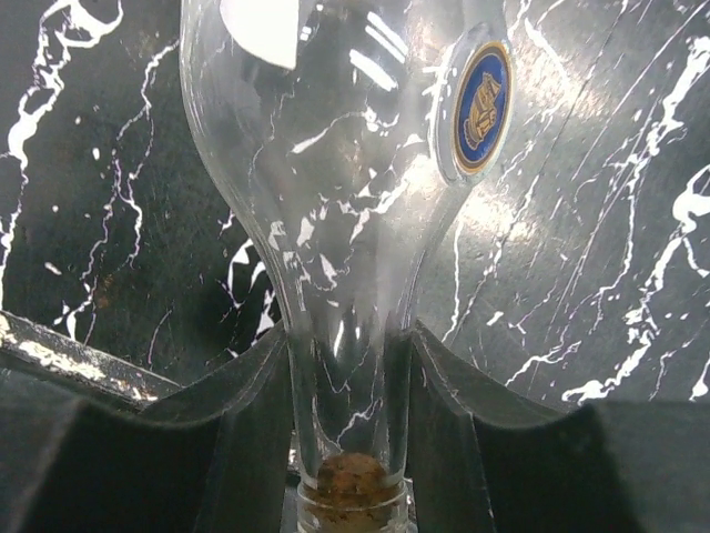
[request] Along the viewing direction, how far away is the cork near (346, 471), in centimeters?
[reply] ~11.8 cm
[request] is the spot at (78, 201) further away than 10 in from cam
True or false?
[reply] false
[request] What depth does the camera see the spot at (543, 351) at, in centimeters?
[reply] ~20.9 cm
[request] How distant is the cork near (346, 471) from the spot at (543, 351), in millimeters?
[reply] ~131 mm
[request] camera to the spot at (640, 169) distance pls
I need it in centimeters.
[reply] ~20.2 cm
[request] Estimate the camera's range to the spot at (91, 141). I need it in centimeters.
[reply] ~18.5 cm
